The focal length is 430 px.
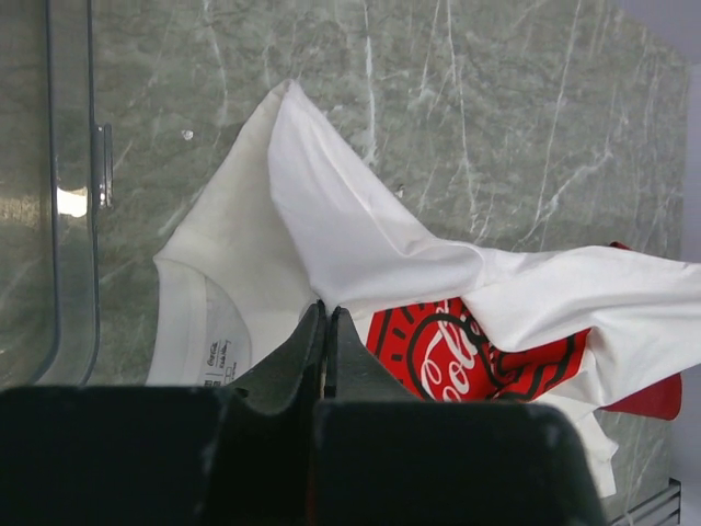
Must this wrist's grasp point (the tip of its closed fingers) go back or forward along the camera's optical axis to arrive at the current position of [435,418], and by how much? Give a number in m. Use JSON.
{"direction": "back", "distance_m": 0.117}

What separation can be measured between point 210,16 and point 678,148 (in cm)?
73.8

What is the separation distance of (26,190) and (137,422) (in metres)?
0.259

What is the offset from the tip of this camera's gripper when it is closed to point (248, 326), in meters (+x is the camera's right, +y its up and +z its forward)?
(-0.065, -0.024, 0.151)

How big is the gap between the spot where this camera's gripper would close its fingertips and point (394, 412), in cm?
11.7

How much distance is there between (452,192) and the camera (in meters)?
0.405

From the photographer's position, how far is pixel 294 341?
10.9 centimetres

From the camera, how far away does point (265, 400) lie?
7.1 cm

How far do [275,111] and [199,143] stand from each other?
5.9 centimetres

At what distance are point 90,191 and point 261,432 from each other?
253mm

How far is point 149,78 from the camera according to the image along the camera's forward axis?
261 millimetres

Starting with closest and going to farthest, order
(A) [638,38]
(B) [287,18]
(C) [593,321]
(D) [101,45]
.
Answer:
(D) [101,45] → (B) [287,18] → (C) [593,321] → (A) [638,38]

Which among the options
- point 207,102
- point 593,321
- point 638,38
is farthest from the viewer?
point 638,38

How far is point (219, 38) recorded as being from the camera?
0.283m

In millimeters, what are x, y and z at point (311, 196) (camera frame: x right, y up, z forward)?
(-23, 43, 265)

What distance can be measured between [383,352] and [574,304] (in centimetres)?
18.6

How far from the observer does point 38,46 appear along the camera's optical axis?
0.231m

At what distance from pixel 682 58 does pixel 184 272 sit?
823 mm

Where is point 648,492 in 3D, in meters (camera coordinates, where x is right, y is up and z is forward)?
(0.469, -0.354, 0.663)

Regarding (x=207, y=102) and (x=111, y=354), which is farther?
(x=207, y=102)

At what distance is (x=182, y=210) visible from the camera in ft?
0.900

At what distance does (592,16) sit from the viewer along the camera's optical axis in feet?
1.731

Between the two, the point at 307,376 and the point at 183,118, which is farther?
the point at 183,118

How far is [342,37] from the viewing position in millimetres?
334

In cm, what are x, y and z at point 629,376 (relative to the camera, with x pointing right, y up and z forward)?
(26.7, -10.5, 40.4)

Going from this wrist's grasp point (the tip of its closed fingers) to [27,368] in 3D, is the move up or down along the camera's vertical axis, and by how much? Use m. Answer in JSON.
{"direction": "down", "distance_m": 0.039}

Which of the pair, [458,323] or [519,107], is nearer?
[458,323]
